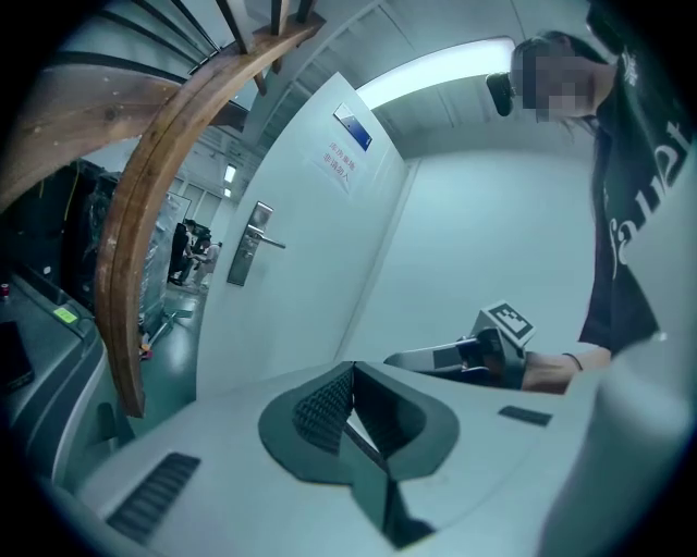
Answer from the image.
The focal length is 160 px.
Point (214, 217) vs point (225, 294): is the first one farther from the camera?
yes
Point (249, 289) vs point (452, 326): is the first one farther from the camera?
no
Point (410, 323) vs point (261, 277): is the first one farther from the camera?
yes
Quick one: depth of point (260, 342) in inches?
29.0
